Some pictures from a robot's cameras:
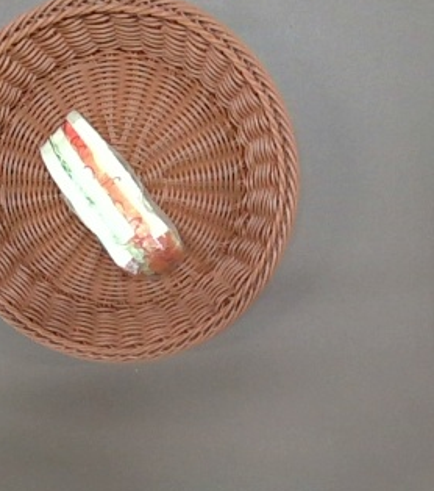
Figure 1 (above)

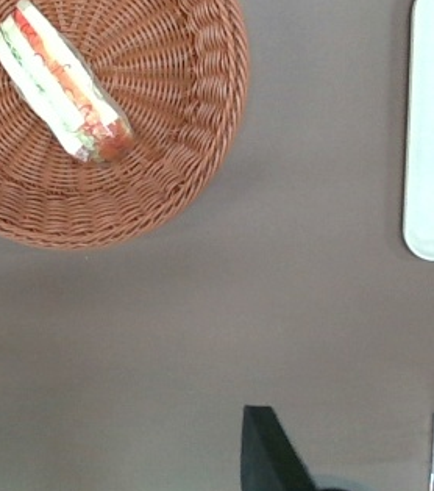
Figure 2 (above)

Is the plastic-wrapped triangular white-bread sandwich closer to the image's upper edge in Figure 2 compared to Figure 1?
yes
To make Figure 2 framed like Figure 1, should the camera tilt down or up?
up
